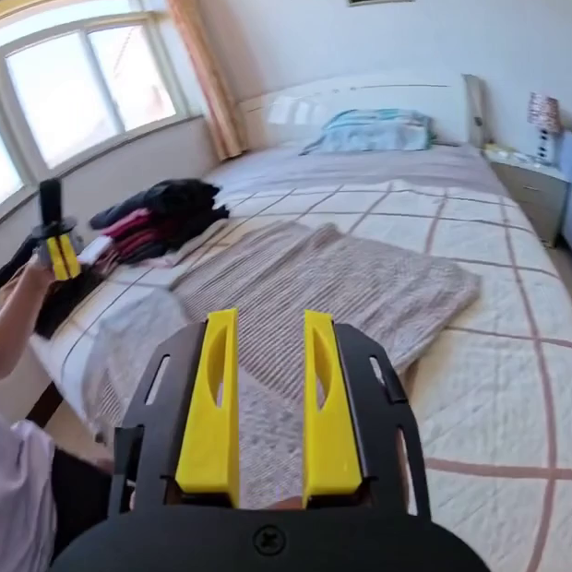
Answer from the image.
Q: depth of the surface at (435, 146)
Use cm. Reply in plain English.
A: Looks like 133.7 cm.
Q: depth of the surface at (376, 429)
Use cm. Reply in plain English.
A: Looks like 6.4 cm.
Q: depth of the surface at (384, 295)
Use cm. Reply in plain English.
A: Looks like 39.2 cm.
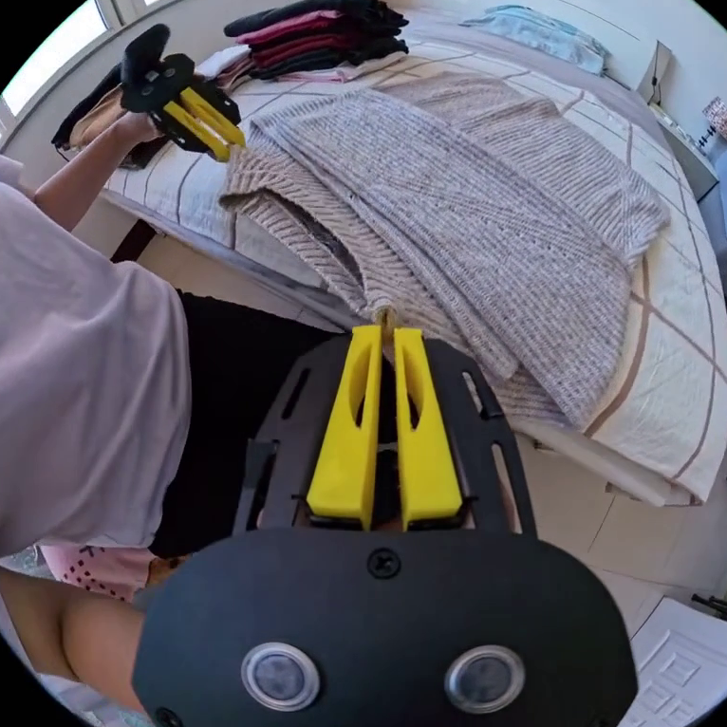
Q: depth of the surface at (504, 290)
Use cm. Reply in plain English.
A: Looks like 20.7 cm.
Q: depth of the surface at (214, 201)
Use cm. Reply in plain English.
A: Looks like 33.7 cm.
Q: depth of the surface at (205, 274)
Use cm. Reply in plain English.
A: Looks like 108.9 cm.
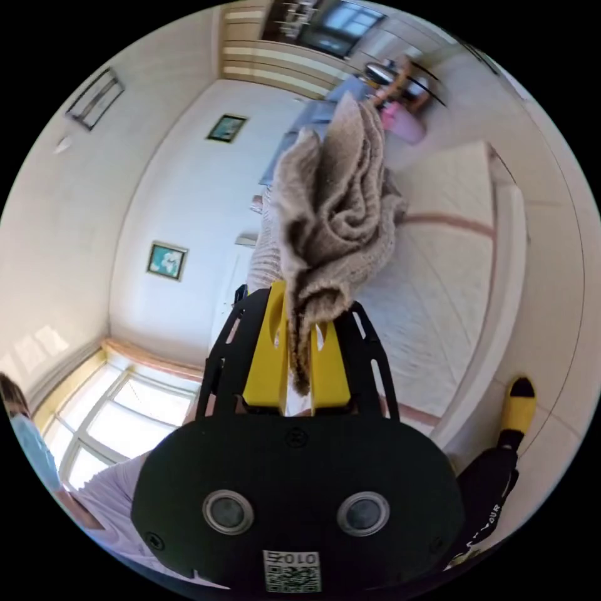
Q: depth of the surface at (340, 365)
Use cm. Reply in plain English.
A: Looks like 7.1 cm.
Q: depth of the surface at (196, 163)
Use cm. Reply in plain English.
A: Looks like 170.3 cm.
Q: depth of the surface at (452, 251)
Use cm. Reply in plain English.
A: Looks like 11.8 cm.
